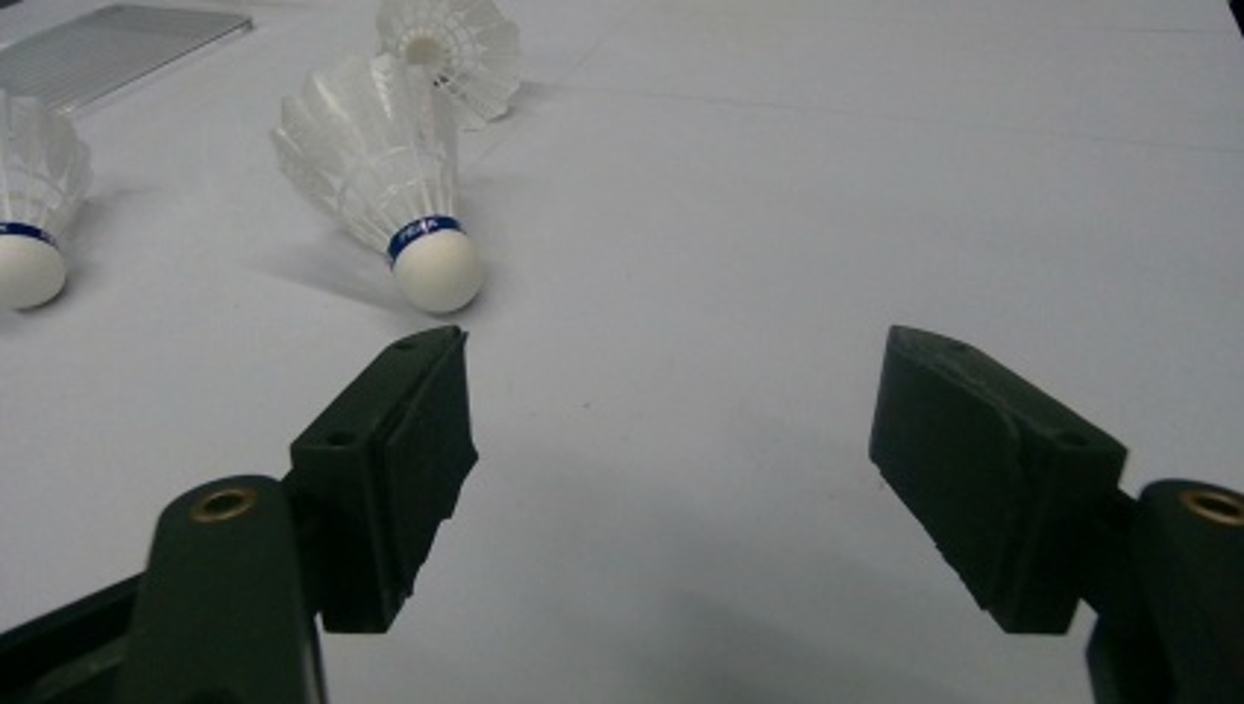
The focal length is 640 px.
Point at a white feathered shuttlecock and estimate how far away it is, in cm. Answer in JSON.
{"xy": [365, 139], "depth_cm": 19.3}
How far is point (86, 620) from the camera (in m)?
0.060
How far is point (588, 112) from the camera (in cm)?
28.3
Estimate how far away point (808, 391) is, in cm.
16.4
